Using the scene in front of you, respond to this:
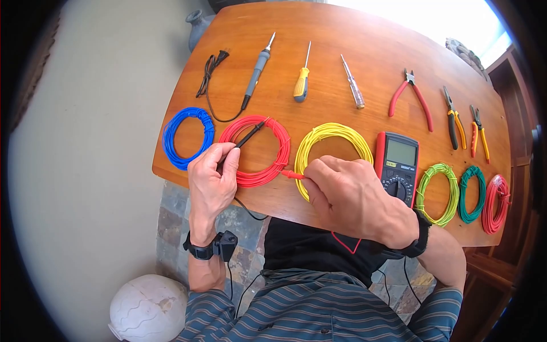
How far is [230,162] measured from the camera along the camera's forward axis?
27.3 centimetres

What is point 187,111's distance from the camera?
34.0 centimetres

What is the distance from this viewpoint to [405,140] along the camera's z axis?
0.784 feet

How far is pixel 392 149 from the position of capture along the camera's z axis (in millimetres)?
244

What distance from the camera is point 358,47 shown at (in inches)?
11.63

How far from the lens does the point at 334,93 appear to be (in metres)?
0.301

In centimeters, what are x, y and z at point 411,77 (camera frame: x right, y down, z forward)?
(29.9, -20.3, 25.8)

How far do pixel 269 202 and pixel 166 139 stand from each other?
0.281 metres

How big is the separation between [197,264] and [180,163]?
21.0cm

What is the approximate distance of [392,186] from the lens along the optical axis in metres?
0.244

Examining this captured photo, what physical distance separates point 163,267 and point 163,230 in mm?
369

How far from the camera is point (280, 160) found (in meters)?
0.293

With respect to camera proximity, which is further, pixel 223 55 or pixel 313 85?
pixel 223 55

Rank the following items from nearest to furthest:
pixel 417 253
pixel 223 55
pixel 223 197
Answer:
pixel 417 253
pixel 223 197
pixel 223 55

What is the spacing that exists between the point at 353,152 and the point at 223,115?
26.3cm

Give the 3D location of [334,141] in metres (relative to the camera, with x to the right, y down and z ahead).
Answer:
(0.102, -0.050, 0.295)

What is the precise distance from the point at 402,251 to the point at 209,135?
380 mm

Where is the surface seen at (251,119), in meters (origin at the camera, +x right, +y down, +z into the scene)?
(-0.045, -0.091, 0.308)

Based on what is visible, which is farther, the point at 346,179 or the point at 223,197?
the point at 223,197

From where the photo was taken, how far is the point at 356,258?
410mm

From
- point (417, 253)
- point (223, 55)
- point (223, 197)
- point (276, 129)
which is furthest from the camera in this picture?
point (223, 55)

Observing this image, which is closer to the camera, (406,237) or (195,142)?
(406,237)

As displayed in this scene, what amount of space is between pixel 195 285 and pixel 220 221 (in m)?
0.842
